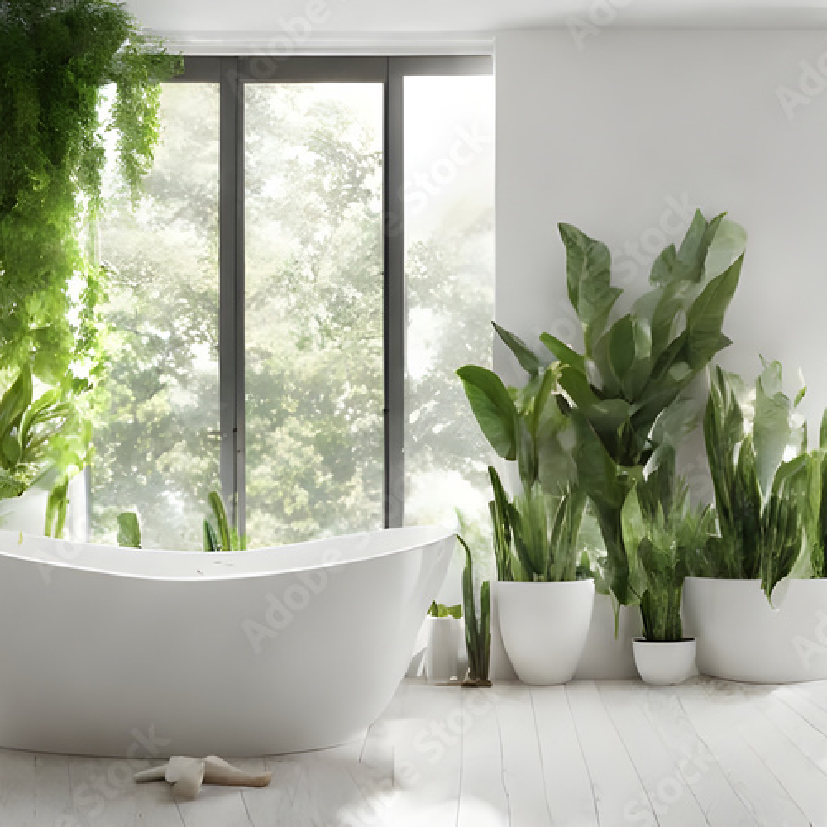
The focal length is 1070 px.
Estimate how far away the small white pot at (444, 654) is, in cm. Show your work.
Opposite edges: (445, 617), (445, 683)
True size ≈ 26.6 cm
Size in the image = 683 - 617 = 66 px
Depth = focal length * true size / size in the image = 1070 * 26.6 / 66 = 431.2 cm
